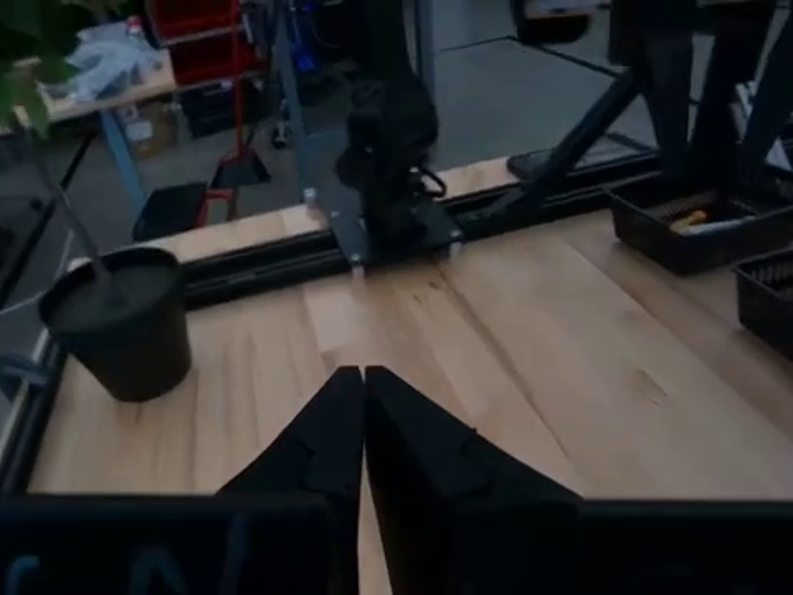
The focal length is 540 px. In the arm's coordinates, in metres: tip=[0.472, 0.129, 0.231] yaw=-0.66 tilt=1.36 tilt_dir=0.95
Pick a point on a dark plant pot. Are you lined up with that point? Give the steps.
Dark plant pot: pixel (126, 337)
Going straight down, the gripper lands: below the image
Error right in the image ≈ -0.198 m
Error up in the image ≈ 0.258 m
Image right, in the arm's axes = (cos(yaw), sin(yaw)) = (cos(-0.66), sin(-0.66)) = (0.790, -0.613)
Image up, in the arm's axes = (-sin(yaw), cos(yaw)) = (0.613, 0.790)
Move = error right · image right + error up · image up = -0.198 · (0.790, -0.613) + 0.258 · (0.613, 0.790) = (0.002, 0.325) m
New position = tip + move = (0.472, 0.129) + (0.002, 0.325) = (0.474, 0.454) m
Distance to move = √(0.002² + 0.325²) = 0.325 m
Lined up (within 0.02 m)? 0.325 ≥ 0.02, so no
